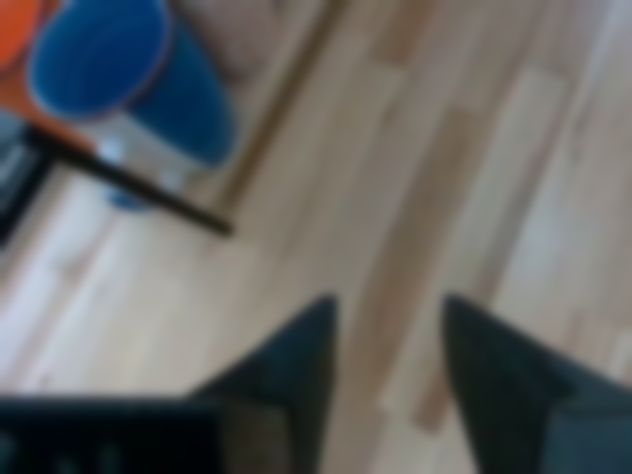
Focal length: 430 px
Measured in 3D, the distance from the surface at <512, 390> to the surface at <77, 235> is 16.2 inches.
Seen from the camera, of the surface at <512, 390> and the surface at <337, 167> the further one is the surface at <337, 167>.
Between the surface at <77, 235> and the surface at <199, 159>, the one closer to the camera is the surface at <199, 159>.
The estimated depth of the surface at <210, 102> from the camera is 10.7 inches.
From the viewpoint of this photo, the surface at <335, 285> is 12.5 inches away.
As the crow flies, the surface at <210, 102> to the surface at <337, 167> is 4.4 inches.
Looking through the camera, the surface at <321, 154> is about 13.8 inches away.
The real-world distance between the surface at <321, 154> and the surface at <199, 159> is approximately 4.0 inches.
